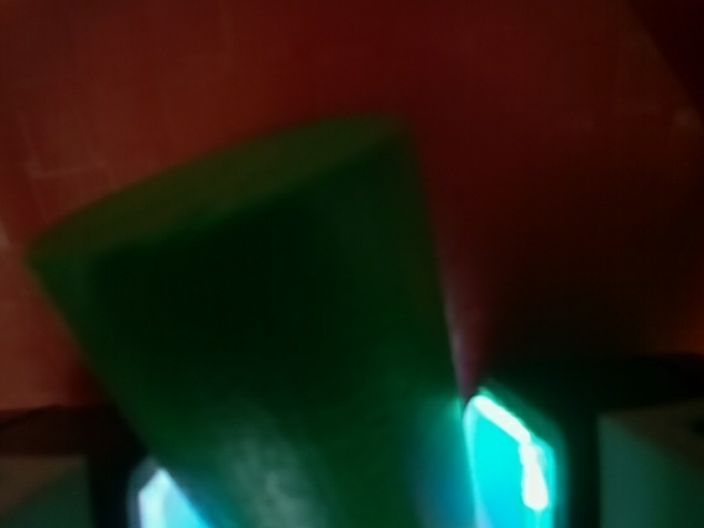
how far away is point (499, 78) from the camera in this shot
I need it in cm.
About 5.9 cm.
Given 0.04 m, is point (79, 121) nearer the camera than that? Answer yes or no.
No.
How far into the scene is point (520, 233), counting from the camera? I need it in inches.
About 2.6 in.
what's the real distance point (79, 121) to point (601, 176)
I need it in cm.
About 8.0 cm.
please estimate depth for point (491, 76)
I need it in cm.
About 5.9 cm.
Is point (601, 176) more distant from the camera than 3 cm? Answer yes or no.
Yes.
